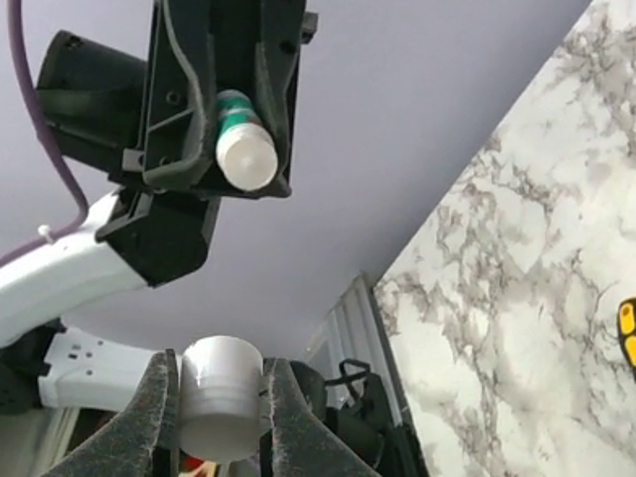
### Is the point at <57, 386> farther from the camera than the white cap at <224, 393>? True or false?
true

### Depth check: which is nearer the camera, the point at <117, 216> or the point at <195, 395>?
the point at <195, 395>

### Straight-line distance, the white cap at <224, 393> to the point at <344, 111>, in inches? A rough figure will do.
26 inches

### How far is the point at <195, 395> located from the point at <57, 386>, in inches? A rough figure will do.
19 inches

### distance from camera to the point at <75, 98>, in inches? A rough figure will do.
14 inches

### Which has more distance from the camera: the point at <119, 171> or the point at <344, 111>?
the point at <344, 111>

